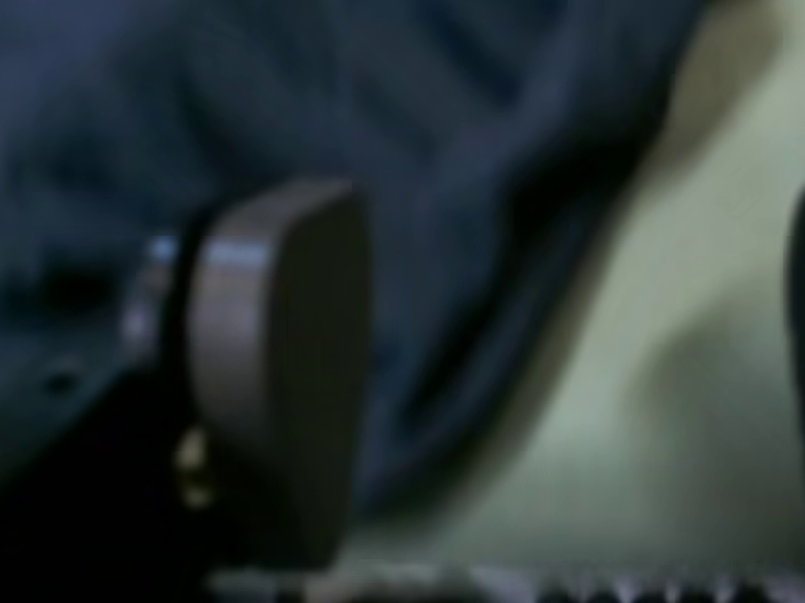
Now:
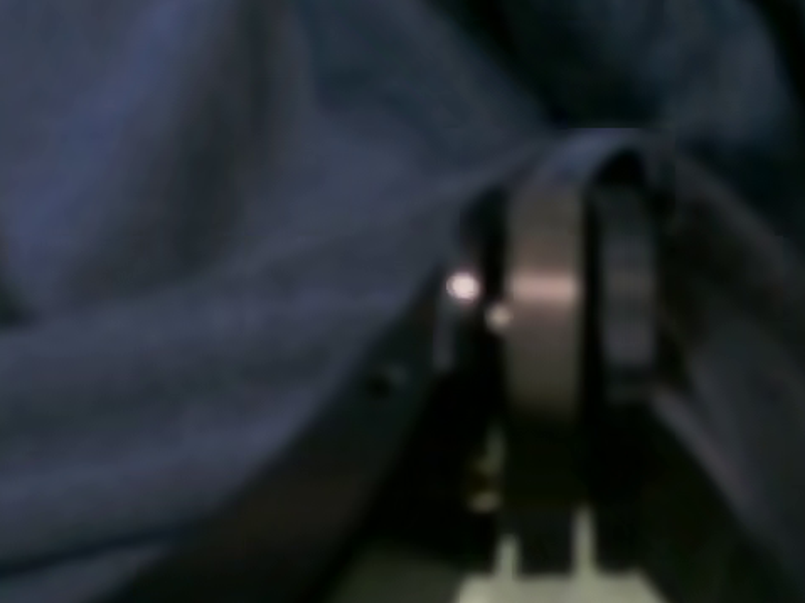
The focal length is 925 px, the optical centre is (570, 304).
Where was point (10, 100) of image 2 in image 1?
out of view
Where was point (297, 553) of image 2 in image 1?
on the gripper
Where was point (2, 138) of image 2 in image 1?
out of view
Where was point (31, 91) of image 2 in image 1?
out of view
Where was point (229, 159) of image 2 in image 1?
out of view
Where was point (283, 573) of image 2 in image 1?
on the gripper
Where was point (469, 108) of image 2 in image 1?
out of view
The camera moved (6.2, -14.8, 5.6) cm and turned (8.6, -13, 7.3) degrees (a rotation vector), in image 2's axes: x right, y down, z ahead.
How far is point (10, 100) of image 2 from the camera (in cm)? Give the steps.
Match in image 1: out of view, so can't triangulate
Depth by eye ≈ 18.5 cm
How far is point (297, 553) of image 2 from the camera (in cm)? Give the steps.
Match in image 1: it moves with the camera, so can't triangulate
Depth by eye ≈ 6.3 cm
